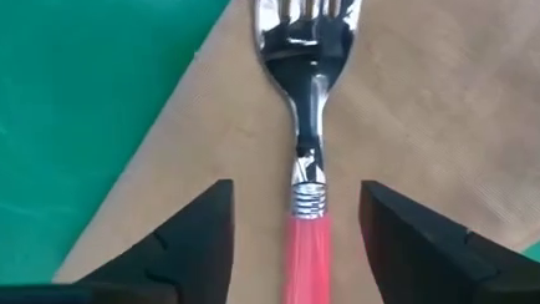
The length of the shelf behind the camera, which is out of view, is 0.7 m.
**Question:** For this image, determine the depth of the pink-handled fork at x=309, y=54.
**Answer:** 4.2 inches

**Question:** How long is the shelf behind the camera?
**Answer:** The shelf behind the camera is 0.7 m long.

**Question:** depth of the brown napkin at x=472, y=67
**Answer:** 4.3 inches

**Question:** Figure out whether point x=478, y=85 or point x=295, y=252 is nearer the camera.
**Answer:** point x=478, y=85

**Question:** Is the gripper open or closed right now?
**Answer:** The gripper is open, with a clear gap between its two fingers.

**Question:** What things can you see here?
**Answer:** I can see a fork, a brown napkin-like sheet, a green surface and two dark gripper fingers.

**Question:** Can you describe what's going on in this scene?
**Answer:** A fork with a shiny metal head and a pinkish-red handle lies on a brown, napkin-like sheet over a green surface. Two dark gripper fingers reach in from the bottom of the view, one on either side of the handle.

